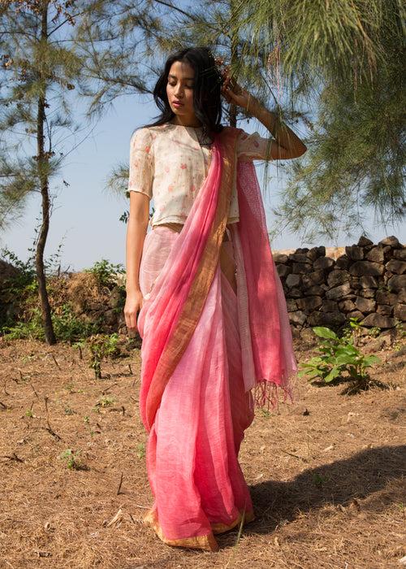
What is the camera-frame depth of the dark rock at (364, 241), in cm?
649.4
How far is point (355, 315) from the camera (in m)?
6.504
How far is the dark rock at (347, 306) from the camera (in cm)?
655.5
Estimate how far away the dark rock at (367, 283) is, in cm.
647.7
